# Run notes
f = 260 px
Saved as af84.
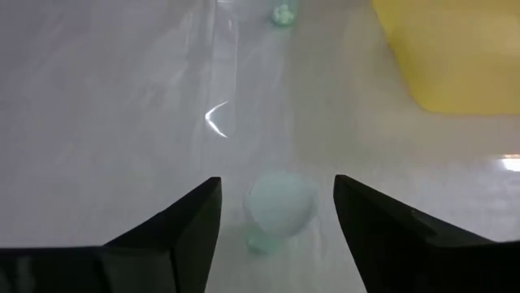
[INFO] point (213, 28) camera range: 23.2 centimetres.
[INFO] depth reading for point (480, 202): 17.3 centimetres.
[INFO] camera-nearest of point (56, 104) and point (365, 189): Point (365, 189).
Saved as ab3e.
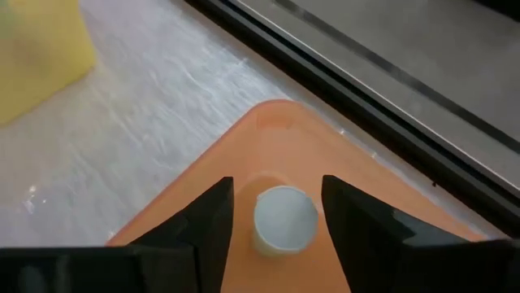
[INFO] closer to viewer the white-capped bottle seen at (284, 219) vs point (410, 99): The white-capped bottle seen at (284, 219).
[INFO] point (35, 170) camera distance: 17.5 centimetres.
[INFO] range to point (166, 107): 20.5 centimetres.
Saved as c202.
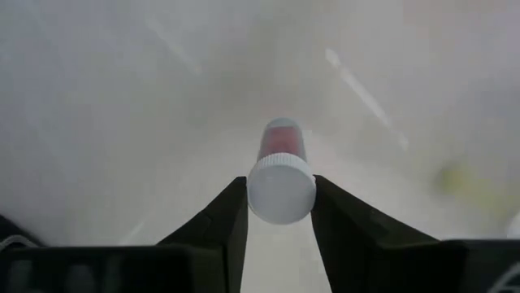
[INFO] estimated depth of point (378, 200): 20.5 centimetres.
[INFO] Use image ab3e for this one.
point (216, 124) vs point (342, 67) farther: Point (342, 67).
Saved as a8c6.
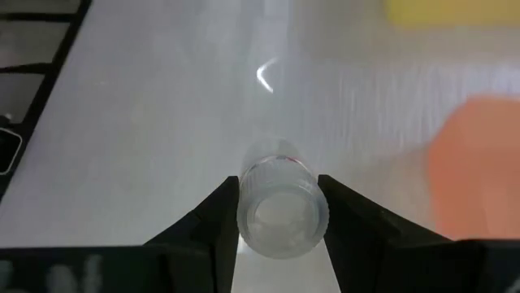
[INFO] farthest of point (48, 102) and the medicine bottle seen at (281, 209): Point (48, 102).
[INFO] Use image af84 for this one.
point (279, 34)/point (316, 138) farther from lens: Point (279, 34).
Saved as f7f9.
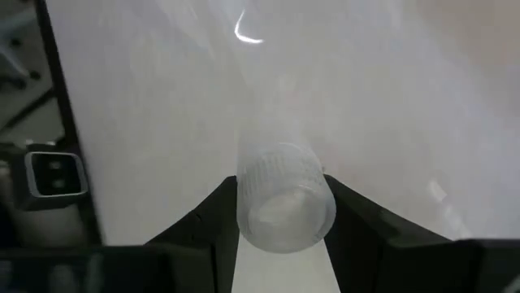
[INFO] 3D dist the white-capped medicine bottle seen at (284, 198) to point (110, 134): 24.8 centimetres.
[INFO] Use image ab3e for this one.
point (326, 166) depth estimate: 18.9 centimetres.
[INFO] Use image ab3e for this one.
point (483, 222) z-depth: 17.4 centimetres.
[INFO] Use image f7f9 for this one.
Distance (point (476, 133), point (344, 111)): 7.9 centimetres.
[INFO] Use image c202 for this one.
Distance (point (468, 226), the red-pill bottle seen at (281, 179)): 19.8 centimetres.
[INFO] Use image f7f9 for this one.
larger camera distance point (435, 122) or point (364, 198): Point (435, 122).
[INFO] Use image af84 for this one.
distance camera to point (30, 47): 20.4 centimetres.
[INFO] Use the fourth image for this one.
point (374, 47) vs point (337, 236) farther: Point (374, 47).
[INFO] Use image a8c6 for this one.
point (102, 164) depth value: 27.1 centimetres.
